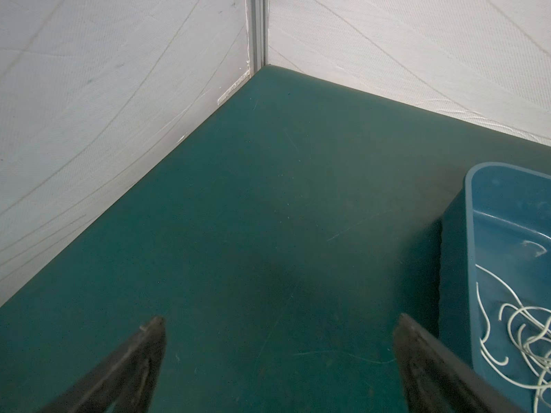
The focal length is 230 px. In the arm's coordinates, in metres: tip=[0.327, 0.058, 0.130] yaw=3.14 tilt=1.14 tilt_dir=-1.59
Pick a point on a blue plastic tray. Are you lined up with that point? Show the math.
Blue plastic tray: at (456, 272)
Spot straight below the gripper: (270, 366)
Gap right in the image ≈ 0.155 m
Gap up in the image ≈ 0.055 m
Image right, in the arm's axes = (cos(yaw), sin(yaw)) = (cos(3.14), sin(3.14)) = (-1.000, 0.002)
Image up, in the arm's axes = (-sin(yaw), cos(yaw)) = (-0.002, -1.000)
Move = gap right * image right + gap up * image up = 0.155 * (-1.000, 0.002) + 0.055 * (-0.002, -1.000) = (-0.155, -0.055) m
Goal = tip + move = (0.327, 0.058) + (-0.155, -0.055) = (0.172, 0.003) m
Length of the move = sqrt((-0.155)^2 + (-0.055)^2) = 0.164 m
Lined up (within 0.02 m)? 0.164 >= 0.02, so no
